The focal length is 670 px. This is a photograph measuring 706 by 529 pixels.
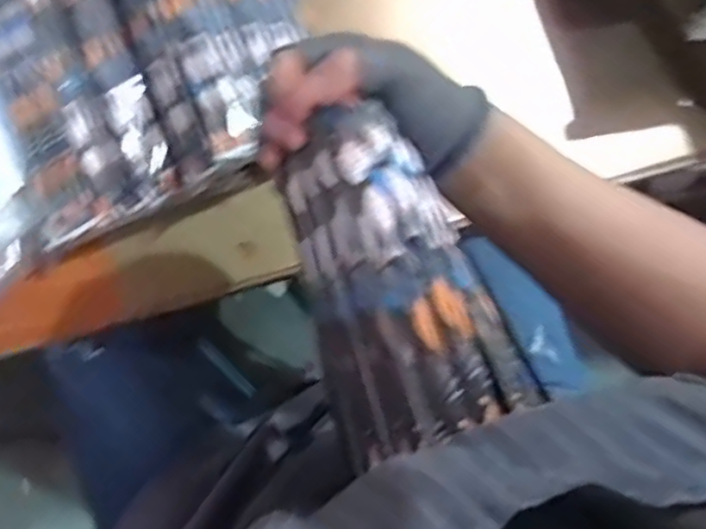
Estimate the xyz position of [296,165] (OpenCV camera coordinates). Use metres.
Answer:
(-0.031, -0.053, 0.356)

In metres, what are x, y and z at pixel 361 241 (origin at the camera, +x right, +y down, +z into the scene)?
(0.002, -0.012, 0.338)

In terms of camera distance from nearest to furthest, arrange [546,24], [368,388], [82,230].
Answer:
1. [368,388]
2. [82,230]
3. [546,24]

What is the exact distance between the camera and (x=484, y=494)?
24.7 centimetres

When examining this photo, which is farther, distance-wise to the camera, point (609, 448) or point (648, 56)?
point (648, 56)

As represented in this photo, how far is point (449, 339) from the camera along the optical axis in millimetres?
340

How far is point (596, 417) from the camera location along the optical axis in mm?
299

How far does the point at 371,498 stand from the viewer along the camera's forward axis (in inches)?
11.54

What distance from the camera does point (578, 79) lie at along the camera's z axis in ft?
2.038

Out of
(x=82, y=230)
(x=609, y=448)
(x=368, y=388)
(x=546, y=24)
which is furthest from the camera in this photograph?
(x=546, y=24)

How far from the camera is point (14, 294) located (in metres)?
0.459

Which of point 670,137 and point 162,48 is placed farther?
point 670,137

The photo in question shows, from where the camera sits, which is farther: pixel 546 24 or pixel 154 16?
pixel 546 24

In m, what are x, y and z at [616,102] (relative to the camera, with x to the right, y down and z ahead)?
(0.215, -0.139, 0.621)

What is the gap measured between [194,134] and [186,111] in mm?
21

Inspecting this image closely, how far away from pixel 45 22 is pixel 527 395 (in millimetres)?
429

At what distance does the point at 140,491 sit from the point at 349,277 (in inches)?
11.09

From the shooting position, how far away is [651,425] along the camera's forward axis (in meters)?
0.287

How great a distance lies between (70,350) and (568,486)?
38.4cm

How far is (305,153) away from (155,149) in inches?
7.16

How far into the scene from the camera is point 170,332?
1.748 feet

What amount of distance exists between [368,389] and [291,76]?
0.163 metres

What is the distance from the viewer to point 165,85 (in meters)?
0.479
